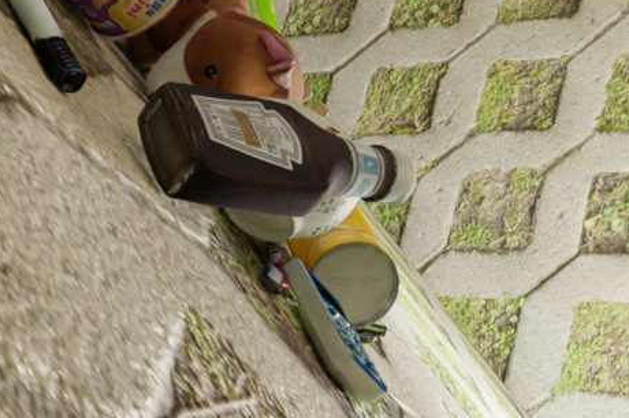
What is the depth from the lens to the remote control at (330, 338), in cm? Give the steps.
Opposite edges: (291, 258), (370, 401)
Actual size across the view: about 10.8 cm
Apparent size = sqrt((370 - 291)^2 + (401 - 258)^2) = 163 px
Focal length: about 1250 px
Distance from the camera = focal length * actual size / apparent size = 1250 * 10.8 / 163 = 82.8 cm
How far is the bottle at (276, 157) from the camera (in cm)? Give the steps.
Opposite edges: (139, 134), (415, 182)
Actual size across the view: about 17.3 cm
Apparent size = sqrt((415 - 139)^2 + (182 - 134)^2) = 280 px
Distance from the camera = focal length * actual size / apparent size = 1250 * 17.3 / 280 = 77.2 cm
